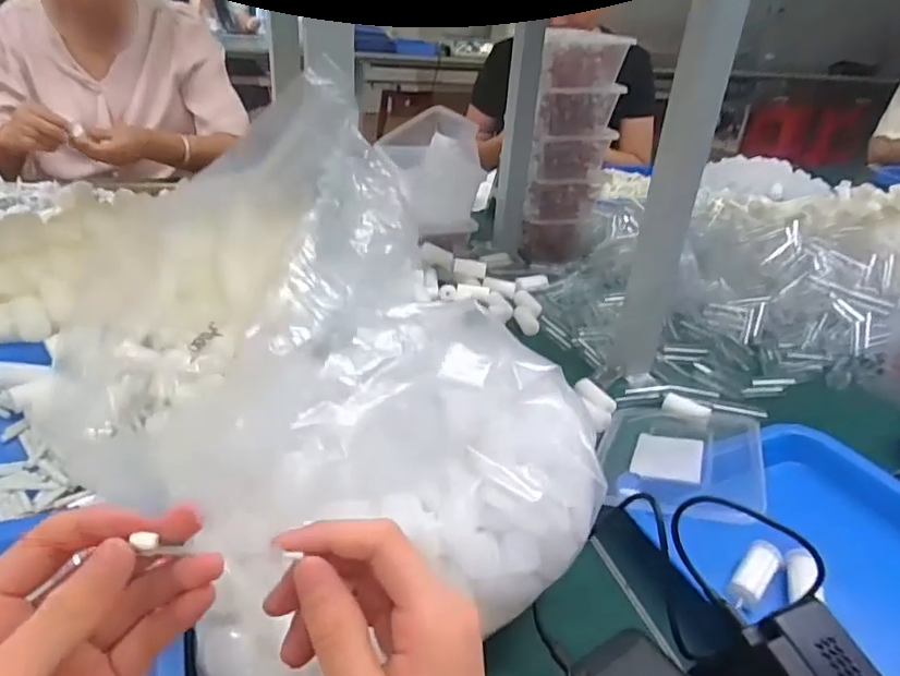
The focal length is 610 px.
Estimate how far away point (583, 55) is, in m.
0.799
